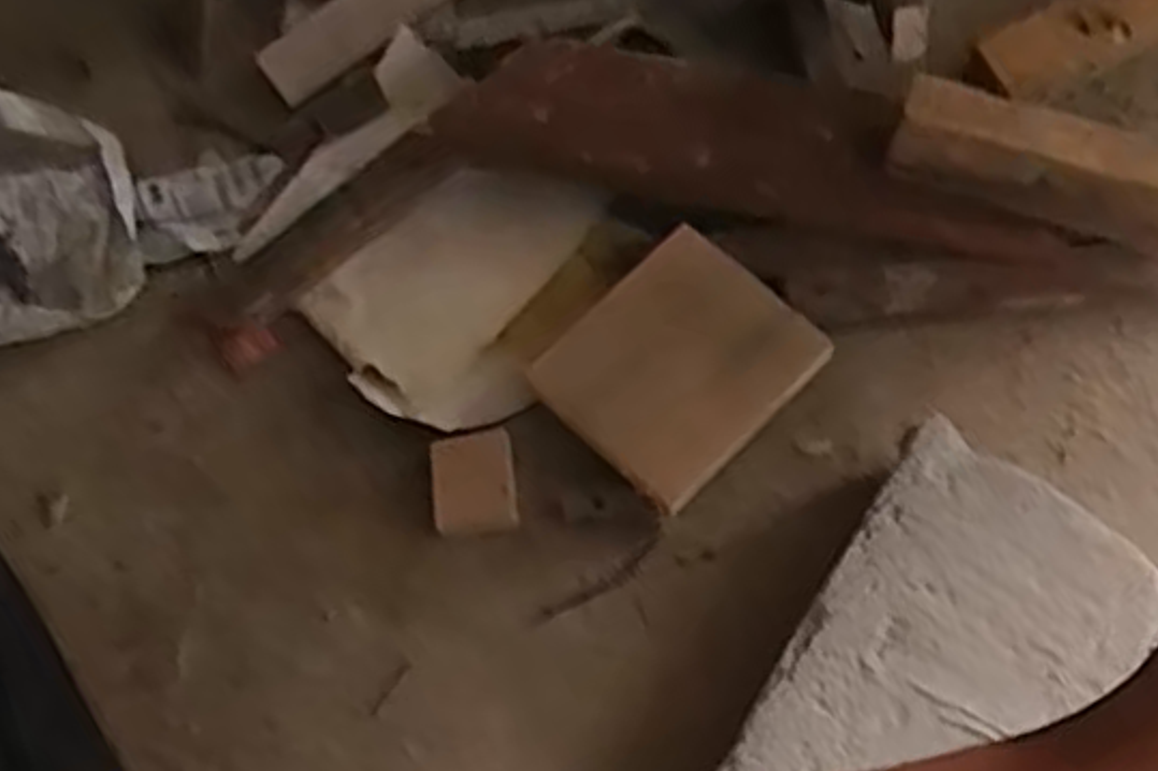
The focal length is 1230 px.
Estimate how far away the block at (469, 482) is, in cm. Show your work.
Edge pixels: (475, 431), (475, 535)
Actual span ~ 5.7 cm
Span in the image = 535 - 431 = 104 px
Depth = focal length * actual span / span in the image = 1230 * 5.7 / 104 = 67.4 cm
